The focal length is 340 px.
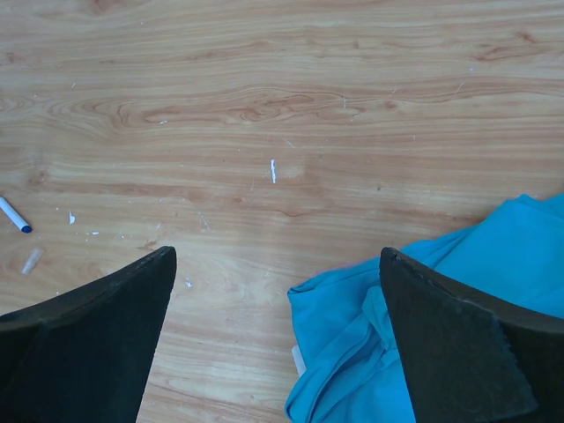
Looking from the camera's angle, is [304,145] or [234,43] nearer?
[304,145]

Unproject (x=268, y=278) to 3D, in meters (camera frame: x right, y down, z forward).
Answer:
(-0.011, 0.066, 0.331)

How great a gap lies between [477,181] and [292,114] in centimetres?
19.2

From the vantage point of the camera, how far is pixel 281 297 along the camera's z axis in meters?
0.323

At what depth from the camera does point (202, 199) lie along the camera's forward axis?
1.215ft

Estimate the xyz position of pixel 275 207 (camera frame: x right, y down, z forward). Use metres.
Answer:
(-0.004, -0.002, 0.347)

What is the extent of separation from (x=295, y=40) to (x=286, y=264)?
0.255 meters

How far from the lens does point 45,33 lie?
0.504 m

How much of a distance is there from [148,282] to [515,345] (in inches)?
4.22

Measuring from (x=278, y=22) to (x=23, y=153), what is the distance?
37.6 cm

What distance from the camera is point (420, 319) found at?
10.6 centimetres

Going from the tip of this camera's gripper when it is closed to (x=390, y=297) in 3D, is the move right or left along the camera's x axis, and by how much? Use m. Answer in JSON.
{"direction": "right", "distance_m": 0.050}

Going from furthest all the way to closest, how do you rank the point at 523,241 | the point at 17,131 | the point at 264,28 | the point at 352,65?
the point at 17,131, the point at 264,28, the point at 352,65, the point at 523,241

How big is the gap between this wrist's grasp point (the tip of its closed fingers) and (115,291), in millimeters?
66

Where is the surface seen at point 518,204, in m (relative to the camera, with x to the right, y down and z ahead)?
(0.188, -0.004, 0.267)

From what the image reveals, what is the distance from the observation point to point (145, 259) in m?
0.126

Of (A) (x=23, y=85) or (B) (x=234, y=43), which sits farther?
(A) (x=23, y=85)

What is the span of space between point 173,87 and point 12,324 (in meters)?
0.398

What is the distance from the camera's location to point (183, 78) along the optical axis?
0.418 metres

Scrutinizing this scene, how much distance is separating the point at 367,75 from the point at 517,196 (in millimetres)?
184

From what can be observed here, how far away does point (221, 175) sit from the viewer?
37.2cm

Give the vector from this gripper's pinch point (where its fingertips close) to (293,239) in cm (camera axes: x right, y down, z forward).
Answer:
(1.9, 1.0, 18.5)

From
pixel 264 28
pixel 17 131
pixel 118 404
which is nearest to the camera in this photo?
pixel 118 404

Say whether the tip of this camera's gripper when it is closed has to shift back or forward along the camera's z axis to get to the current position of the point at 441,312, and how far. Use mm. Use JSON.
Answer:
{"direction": "back", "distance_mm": 56}

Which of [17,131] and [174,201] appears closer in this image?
[174,201]

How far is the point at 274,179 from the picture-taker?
0.355 meters

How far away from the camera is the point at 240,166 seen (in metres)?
0.369
